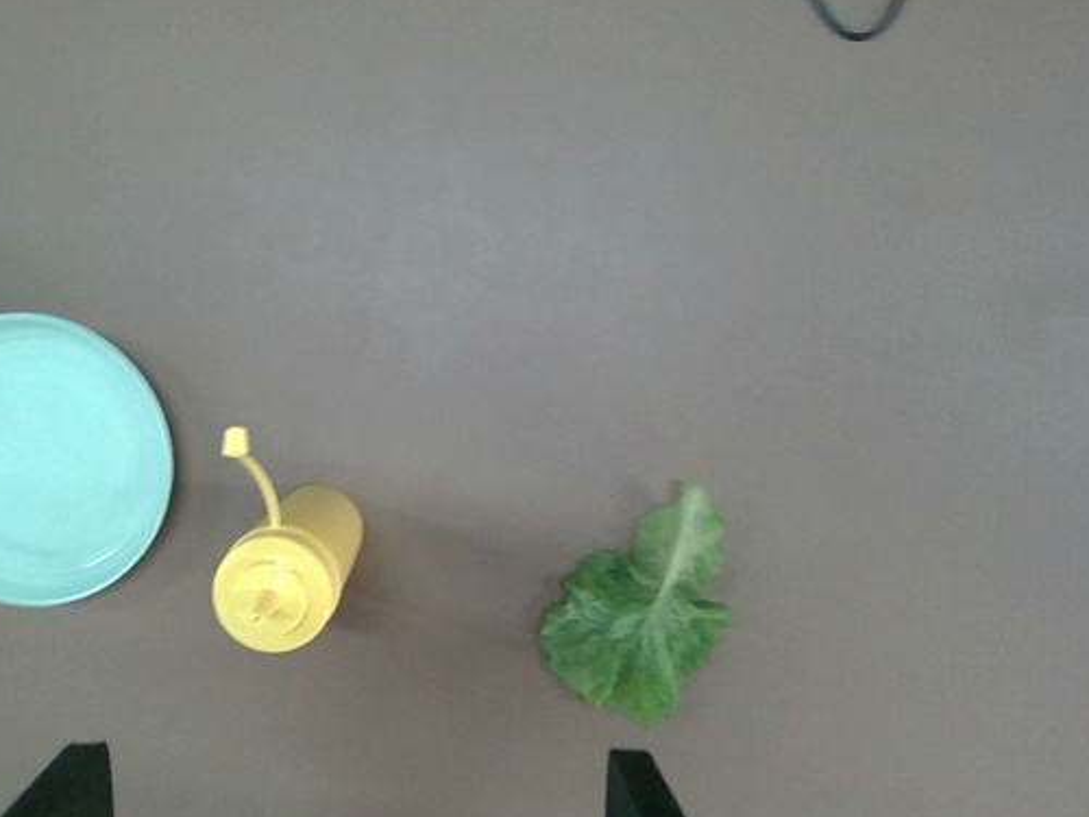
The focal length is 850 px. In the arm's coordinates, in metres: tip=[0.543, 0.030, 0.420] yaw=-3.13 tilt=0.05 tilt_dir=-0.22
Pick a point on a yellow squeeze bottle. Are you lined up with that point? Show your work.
Yellow squeeze bottle: at (279, 580)
Going straight down, the gripper lands at: (430, 485)
Offset right in the picture ≈ -0.070 m
Offset up in the picture ≈ -0.025 m
Picture right, in the arm's axes = (cos(yaw), sin(yaw)) = (cos(-3.13), sin(-3.13)) = (-1.000, -0.012)
Picture up, in the arm's axes = (-sin(yaw), cos(yaw)) = (0.012, -1.000)
Move = offset right × picture right + offset up × picture up = -0.070 × (-1.000, -0.012) + (-0.025) × (0.012, -1.000) = (0.070, 0.026) m
Target = tip + move = (0.543, 0.030) + (0.070, 0.026) = (0.613, 0.056) m
Distance to move = √(0.070² + 0.026²) = 0.075 m
Lined up (within 0.02 m)? 0.075 ≥ 0.02, so no
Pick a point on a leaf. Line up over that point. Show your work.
Leaf: at (632, 628)
Going straight down, the gripper lands at: (430, 485)
Offset right in the picture ≈ 0.137 m
Offset up in the picture ≈ -0.098 m
Picture right, in the arm's axes = (cos(yaw), sin(yaw)) = (cos(-3.13), sin(-3.13)) = (-1.000, -0.012)
Picture up, in the arm's axes = (-sin(yaw), cos(yaw)) = (0.012, -1.000)
Move = offset right × picture right + offset up × picture up = 0.137 × (-1.000, -0.012) + (-0.098) × (0.012, -1.000) = (-0.138, 0.096) m
Target = tip + move = (0.543, 0.030) + (-0.138, 0.096) = (0.405, 0.126) m
Distance to move = √((-0.138)² + 0.096²) = 0.168 m
Already lined up (within 0.02 m)? 0.168 ≥ 0.02, so no
